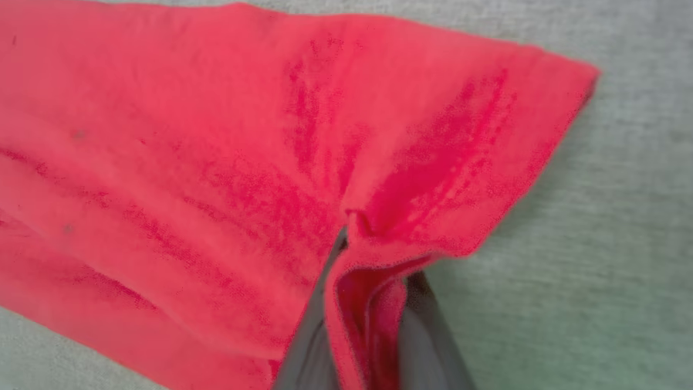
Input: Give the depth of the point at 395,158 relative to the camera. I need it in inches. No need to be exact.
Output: about 4in
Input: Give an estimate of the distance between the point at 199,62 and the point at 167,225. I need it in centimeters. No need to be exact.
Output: about 6cm
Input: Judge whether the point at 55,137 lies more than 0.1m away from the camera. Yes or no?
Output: yes
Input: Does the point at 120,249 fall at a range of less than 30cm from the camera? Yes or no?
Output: yes
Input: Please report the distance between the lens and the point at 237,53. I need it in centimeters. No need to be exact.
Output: about 13cm
